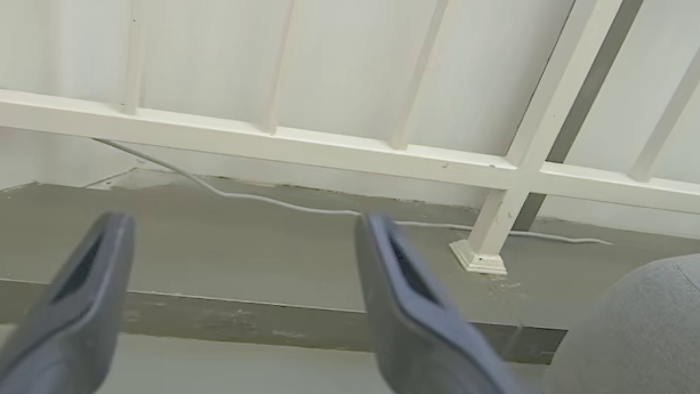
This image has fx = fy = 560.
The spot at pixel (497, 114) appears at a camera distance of 1021 millimetres.
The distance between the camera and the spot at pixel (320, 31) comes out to 862 millimetres.
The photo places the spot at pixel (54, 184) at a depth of 832 millimetres.
